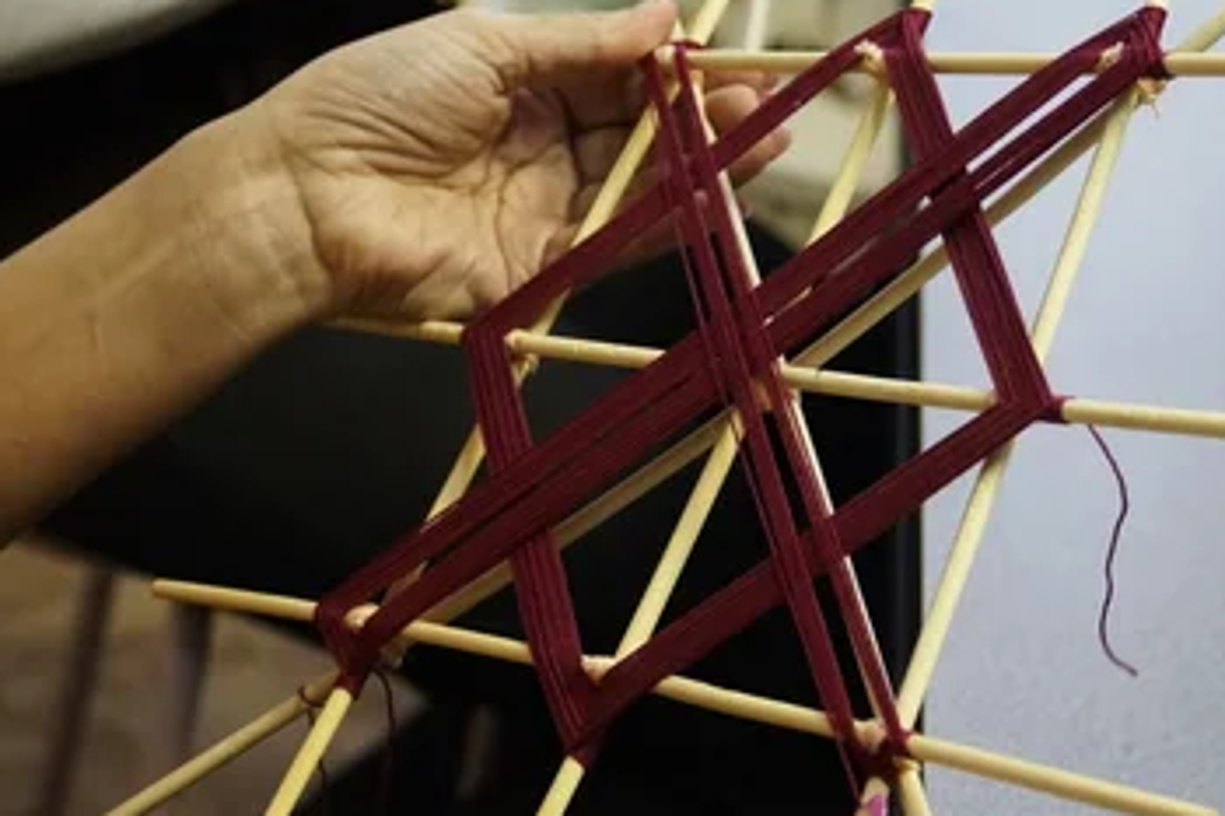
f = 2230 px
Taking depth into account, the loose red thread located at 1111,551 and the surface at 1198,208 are twenty-five centimetres apart.
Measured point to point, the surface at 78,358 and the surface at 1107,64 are thirty-one centimetres apart.
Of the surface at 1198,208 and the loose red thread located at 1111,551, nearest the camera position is the loose red thread located at 1111,551.
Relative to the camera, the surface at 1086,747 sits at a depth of sixty-seven centimetres.
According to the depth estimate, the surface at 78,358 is sixty-four centimetres from the camera.
